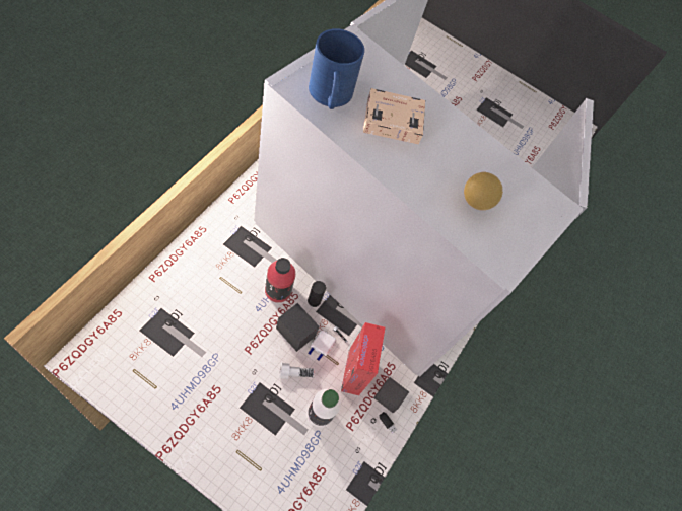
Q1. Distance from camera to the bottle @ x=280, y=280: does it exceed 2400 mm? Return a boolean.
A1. False

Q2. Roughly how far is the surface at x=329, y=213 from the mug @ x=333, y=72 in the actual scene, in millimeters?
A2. 267 mm.

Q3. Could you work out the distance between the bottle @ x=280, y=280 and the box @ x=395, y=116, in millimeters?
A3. 416 mm.

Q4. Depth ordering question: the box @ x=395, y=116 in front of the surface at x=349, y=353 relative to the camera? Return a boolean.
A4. True

